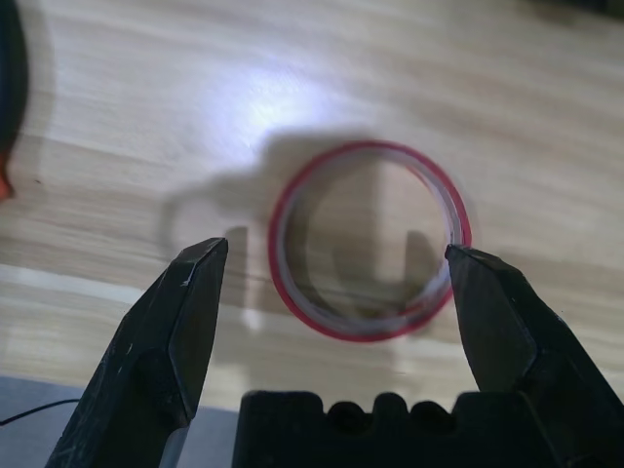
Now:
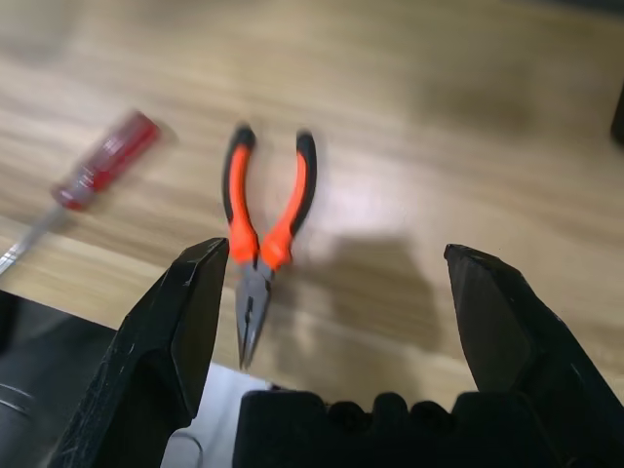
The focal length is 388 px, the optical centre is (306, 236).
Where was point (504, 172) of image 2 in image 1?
[334, 28]
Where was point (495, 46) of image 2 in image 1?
out of view
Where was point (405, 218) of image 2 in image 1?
[187, 112]
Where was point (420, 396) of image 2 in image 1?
[238, 366]
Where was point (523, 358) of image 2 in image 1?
on the gripper
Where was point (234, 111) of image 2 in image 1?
out of view
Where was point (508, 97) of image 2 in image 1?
out of view
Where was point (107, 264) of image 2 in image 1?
out of view
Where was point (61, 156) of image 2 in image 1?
out of view
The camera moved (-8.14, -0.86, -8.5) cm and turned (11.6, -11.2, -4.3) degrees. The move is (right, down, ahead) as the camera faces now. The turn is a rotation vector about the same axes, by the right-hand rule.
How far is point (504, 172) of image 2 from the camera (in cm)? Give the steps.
Match in image 1: (334, 28)
Lens distortion: small
Without the rotation = (334, 28) rotated by (-11.6, 11.2, 4.3) degrees = (419, 120)
Parallax in x = 419 - 504 = -85 px
Pixels from centre = 419 - 306 = 113 px
Depth = (focal length · move right - pixels from centre · move ahead) / parallax = (388 · (-8.14) - 113 · (-8.5)) / (-85) = (-3158.32 - (-960.5)) / (-85) = -2197.82 / (-85) = 25.9 cm
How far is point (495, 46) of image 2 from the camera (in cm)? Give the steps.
Match in image 1: out of view, so can't triangulate
Depth ≈ 25.5 cm
